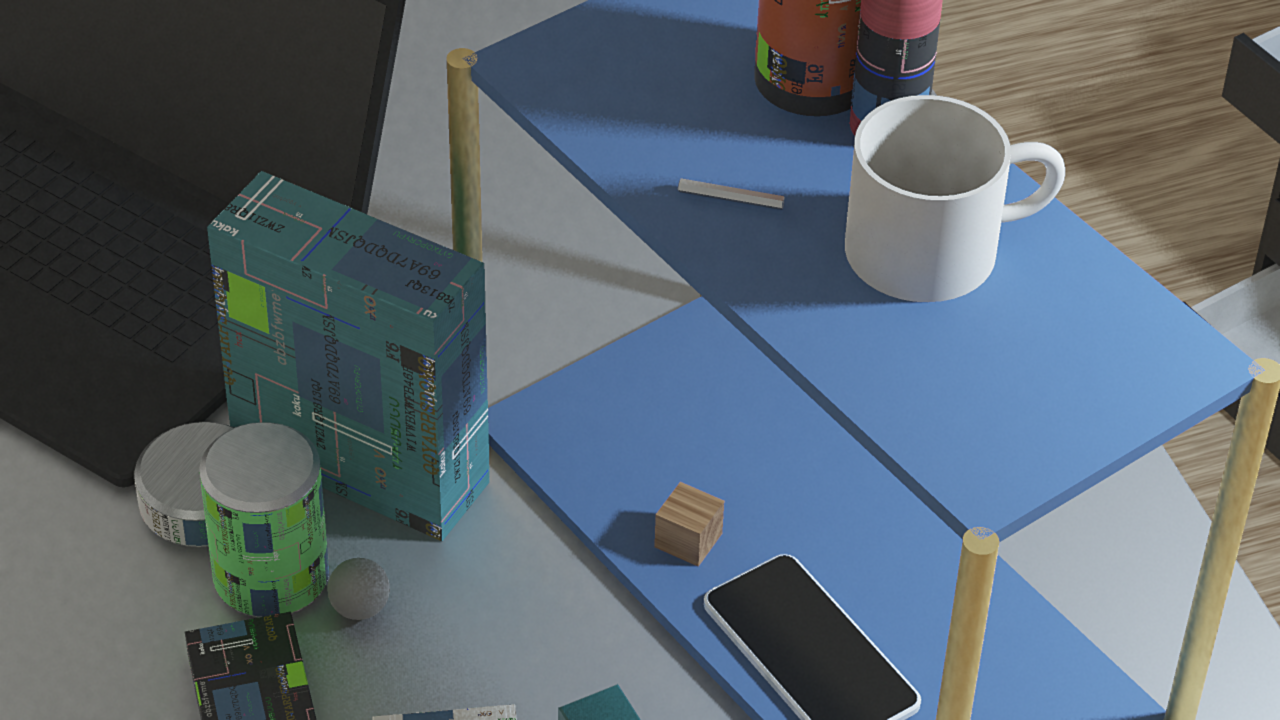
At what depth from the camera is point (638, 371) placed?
204.9cm

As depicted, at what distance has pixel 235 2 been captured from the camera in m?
2.075

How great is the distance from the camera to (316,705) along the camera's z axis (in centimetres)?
186.1

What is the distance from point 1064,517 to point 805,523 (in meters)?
0.173

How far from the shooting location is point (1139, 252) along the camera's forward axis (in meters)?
3.292

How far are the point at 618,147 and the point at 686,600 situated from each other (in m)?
0.327

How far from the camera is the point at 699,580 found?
1.922 m

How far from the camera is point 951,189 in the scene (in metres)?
1.700

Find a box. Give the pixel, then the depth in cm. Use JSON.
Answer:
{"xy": [356, 348], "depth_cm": 186.4}

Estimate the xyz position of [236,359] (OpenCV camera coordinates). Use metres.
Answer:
(-0.260, 0.000, 1.938)

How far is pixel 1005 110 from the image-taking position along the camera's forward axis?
11.321 feet

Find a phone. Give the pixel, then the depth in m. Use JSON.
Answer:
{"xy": [808, 645], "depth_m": 1.877}

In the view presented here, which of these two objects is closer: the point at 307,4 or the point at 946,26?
the point at 307,4

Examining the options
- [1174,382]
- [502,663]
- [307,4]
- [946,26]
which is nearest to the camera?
[1174,382]

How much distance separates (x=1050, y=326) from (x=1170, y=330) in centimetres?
6.6

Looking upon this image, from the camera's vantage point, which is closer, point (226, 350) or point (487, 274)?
point (226, 350)

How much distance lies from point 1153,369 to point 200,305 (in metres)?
0.740

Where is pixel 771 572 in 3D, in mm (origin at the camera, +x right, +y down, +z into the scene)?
(84, 135, 1917)

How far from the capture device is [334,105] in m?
2.057
